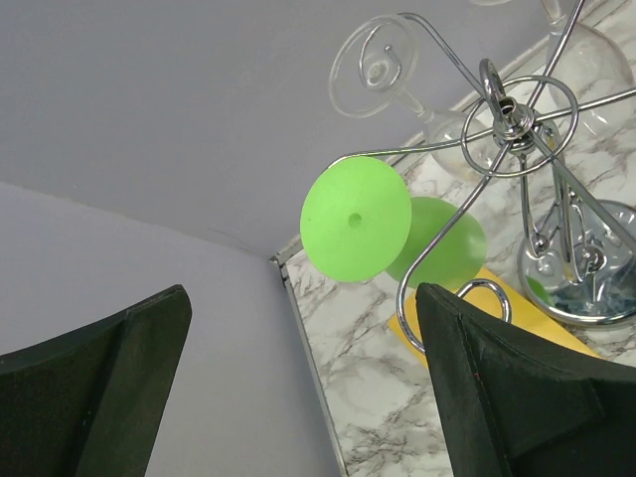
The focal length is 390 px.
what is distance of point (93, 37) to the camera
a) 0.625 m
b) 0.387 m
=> b
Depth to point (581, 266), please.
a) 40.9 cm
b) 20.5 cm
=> a
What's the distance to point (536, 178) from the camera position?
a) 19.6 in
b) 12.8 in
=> a
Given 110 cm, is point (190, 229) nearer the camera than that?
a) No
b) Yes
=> b
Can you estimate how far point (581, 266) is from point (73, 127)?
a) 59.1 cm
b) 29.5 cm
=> a
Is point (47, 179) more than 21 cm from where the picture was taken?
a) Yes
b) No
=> a
